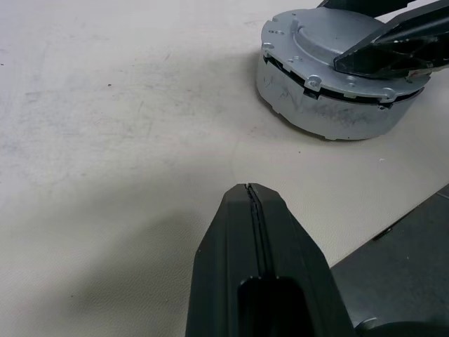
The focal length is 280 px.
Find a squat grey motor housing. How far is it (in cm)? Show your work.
Position in the image: (330, 113)
Edge pixels: (257, 70), (441, 70)
Span in the image = 441 - 257 = 184 px
True span ≈ 8.8 cm
Distance = focal length × true span / span in the image = 280 × 8.8 / 184 = 13.4 cm
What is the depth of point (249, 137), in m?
0.157
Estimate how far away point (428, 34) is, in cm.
10.7
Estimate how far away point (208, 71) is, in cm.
19.0
